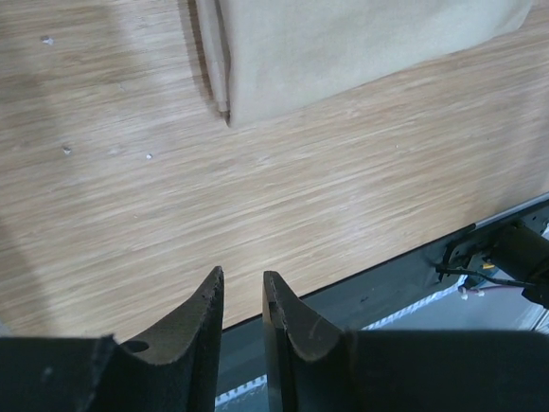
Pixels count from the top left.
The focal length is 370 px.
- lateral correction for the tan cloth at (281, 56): right: 1.9 centimetres
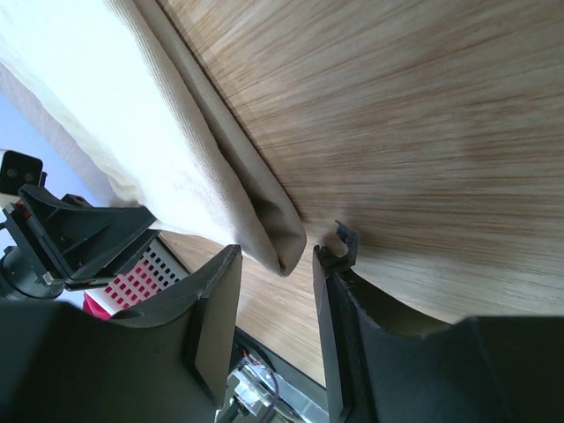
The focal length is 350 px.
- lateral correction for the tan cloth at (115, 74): left: 6.9 centimetres
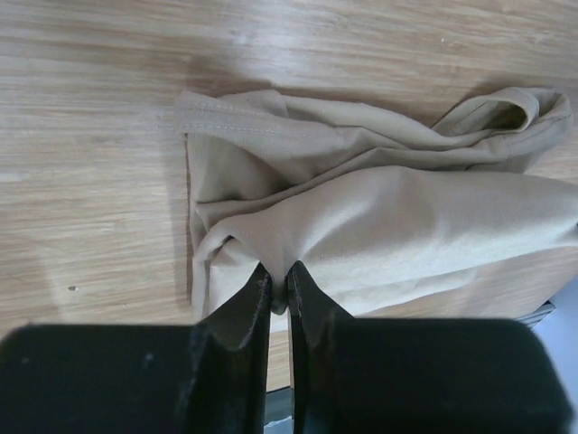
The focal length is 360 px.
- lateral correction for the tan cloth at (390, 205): right: 5.6 centimetres
